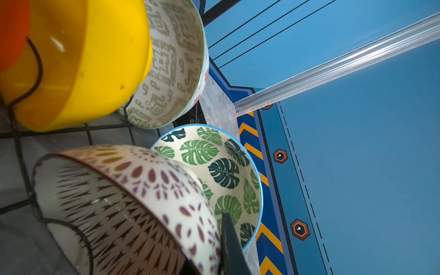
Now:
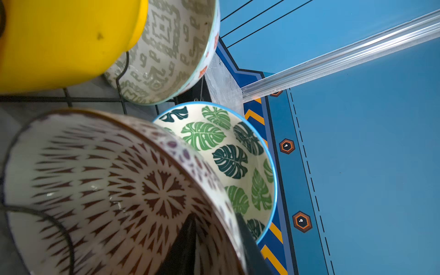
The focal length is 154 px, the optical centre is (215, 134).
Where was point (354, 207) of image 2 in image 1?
[347, 211]
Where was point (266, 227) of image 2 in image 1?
[256, 228]
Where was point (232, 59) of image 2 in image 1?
[224, 78]
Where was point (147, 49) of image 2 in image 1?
[148, 80]
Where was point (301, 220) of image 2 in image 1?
[299, 228]
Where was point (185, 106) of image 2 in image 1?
[182, 128]
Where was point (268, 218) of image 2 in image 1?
[257, 220]
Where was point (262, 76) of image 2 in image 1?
[253, 92]
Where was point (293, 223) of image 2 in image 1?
[292, 231]
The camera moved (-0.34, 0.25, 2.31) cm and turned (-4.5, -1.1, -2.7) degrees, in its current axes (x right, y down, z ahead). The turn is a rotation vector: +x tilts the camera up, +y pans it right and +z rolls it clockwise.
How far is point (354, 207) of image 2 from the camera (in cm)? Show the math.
Same point in image 1: (347, 211)
Lens distortion: small, but non-square pixels can throw off triangulation
Depth by eye ~ 37.0 cm
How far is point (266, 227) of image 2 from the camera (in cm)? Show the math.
Same point in image 1: (256, 228)
Lens distortion: small, but non-square pixels can throw off triangulation
Depth by eye ~ 11.1 cm
